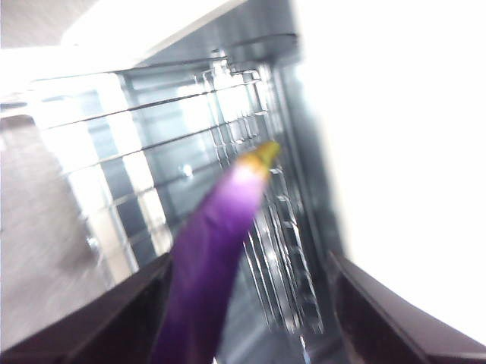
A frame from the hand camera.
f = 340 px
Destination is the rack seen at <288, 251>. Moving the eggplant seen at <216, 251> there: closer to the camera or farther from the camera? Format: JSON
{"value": "farther"}
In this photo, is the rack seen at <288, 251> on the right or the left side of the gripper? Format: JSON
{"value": "right"}
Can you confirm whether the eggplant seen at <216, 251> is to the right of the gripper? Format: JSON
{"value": false}
